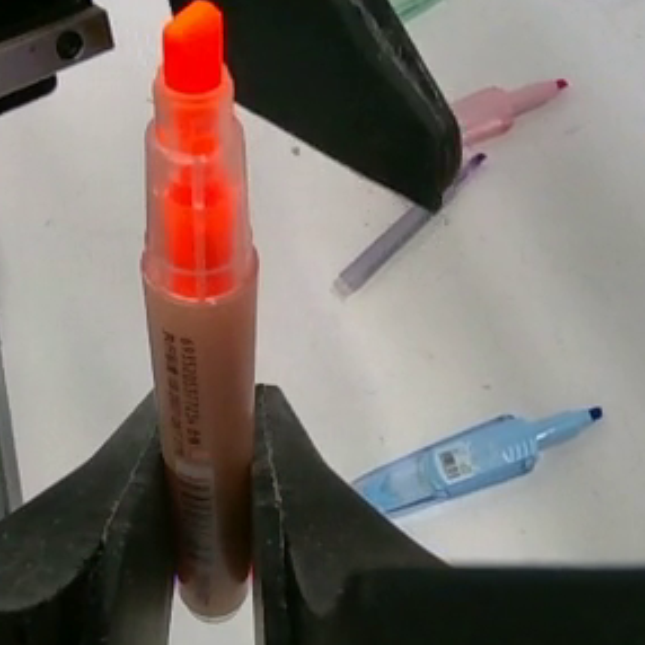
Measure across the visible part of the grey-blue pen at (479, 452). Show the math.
Physical size ≈ 2.5 cm
Edge pixels: (470, 428), (492, 483)
Apparent size = sqrt((492 - 470)^2 + (483 - 428)^2) = 59 px
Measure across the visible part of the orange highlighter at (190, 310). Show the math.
Physical size ≈ 1.0 cm
Edge pixels: (147, 310), (255, 310)
Apparent size = 255 - 147 = 108 px
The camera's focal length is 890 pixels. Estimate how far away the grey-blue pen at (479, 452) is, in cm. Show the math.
Depth = focal length * physical size / apparent size = 890 * 2.5 / 59 = 37.7 cm
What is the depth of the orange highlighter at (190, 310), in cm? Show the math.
Depth = focal length * physical size / apparent size = 890 * 1.0 / 108 = 8.2 cm
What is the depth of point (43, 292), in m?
0.536
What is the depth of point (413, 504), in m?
0.395
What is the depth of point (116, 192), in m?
0.553
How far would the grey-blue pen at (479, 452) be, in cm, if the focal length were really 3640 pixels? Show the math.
Depth = focal length * physical size / apparent size = 3640 * 2.5 / 59 = 154.2 cm
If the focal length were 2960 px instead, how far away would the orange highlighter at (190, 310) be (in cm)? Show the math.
Depth = focal length * physical size / apparent size = 2960 * 1.0 / 108 = 27.4 cm
